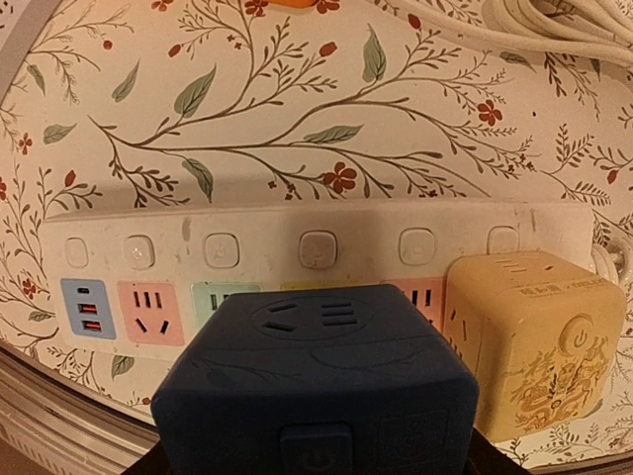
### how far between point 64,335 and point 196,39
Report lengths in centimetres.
18.5 cm

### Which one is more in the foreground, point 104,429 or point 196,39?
Point 196,39

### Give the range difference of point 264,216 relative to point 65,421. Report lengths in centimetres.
-6.8 cm

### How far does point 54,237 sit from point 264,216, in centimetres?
11.9 cm

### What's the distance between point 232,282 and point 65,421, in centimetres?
24.0 cm

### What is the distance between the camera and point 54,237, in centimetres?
14.3 cm

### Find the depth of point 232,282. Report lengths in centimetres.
14.4 cm

